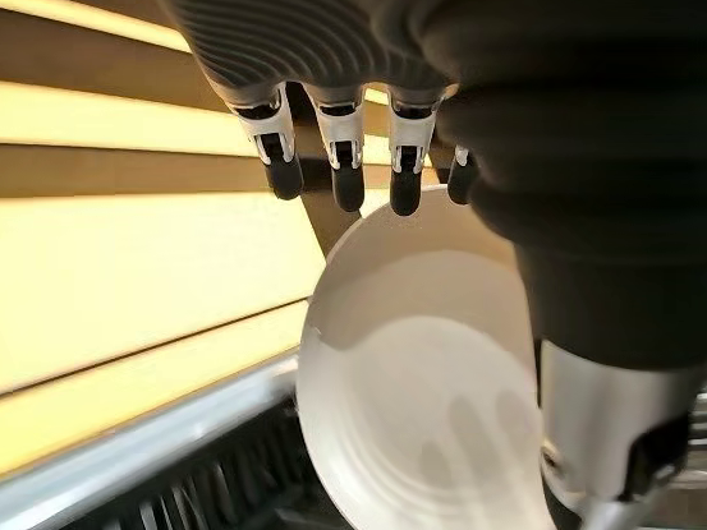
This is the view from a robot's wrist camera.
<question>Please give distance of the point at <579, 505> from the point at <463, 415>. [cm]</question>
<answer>Roughly 15.6 cm in a straight line.</answer>
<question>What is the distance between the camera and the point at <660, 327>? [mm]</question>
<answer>57 mm, roughly.</answer>
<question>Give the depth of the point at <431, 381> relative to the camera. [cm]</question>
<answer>Maybe 23.9 cm.</answer>
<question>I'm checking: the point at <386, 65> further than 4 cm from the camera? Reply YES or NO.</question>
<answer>YES</answer>
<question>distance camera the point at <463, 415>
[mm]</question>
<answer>About 226 mm from the camera.</answer>
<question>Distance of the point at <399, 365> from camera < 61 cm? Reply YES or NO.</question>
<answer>YES</answer>
